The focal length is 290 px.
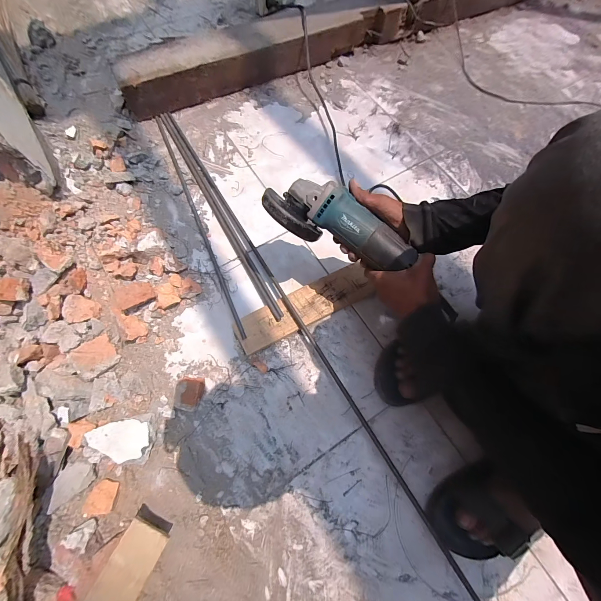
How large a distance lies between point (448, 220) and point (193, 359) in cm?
47.3

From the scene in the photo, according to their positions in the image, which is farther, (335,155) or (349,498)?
(335,155)

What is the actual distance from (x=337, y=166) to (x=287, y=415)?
560mm

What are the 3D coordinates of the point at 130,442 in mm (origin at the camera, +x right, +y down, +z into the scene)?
(-269, 224, 451)

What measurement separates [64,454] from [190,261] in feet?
1.297

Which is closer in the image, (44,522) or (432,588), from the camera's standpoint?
(432,588)

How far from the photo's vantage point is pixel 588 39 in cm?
89.4

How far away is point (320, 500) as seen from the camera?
0.454 metres

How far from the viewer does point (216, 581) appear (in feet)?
1.358

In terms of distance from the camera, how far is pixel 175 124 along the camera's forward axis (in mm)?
702

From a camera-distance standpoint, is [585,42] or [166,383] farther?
[585,42]

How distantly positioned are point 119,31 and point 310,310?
0.981 m

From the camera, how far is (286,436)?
1.593ft

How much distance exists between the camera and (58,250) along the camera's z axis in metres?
0.553

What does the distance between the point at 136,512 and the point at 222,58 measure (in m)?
0.939

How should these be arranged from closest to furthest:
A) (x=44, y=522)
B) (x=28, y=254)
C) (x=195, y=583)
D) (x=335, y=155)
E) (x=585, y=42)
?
(x=195, y=583) < (x=44, y=522) < (x=28, y=254) < (x=335, y=155) < (x=585, y=42)

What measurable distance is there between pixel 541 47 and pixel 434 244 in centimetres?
97.8

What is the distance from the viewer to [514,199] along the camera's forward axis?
0.202m

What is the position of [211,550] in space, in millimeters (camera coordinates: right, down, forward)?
(-133, 375, 428)

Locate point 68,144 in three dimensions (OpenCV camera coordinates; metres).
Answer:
(-0.536, -0.362, 0.661)

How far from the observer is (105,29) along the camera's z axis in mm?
809

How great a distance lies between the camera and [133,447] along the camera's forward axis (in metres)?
0.448

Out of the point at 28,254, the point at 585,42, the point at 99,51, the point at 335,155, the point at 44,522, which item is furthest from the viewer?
the point at 585,42
